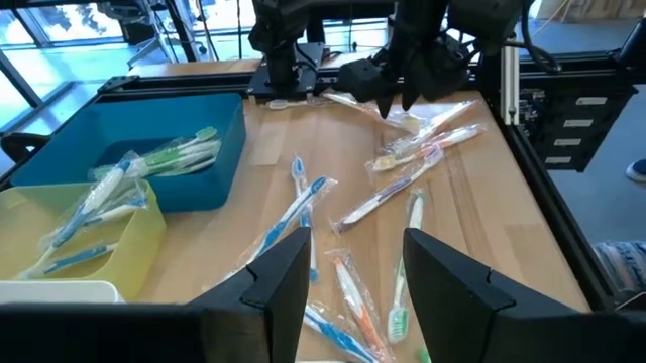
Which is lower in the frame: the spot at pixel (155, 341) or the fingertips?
The spot at pixel (155, 341)
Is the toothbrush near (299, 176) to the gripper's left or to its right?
Left
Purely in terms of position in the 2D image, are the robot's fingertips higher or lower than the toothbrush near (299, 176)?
Lower
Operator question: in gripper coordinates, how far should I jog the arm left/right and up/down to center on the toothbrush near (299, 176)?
0.047 meters left, 0.085 meters down
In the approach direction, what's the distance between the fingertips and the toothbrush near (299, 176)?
Approx. 0.320 meters
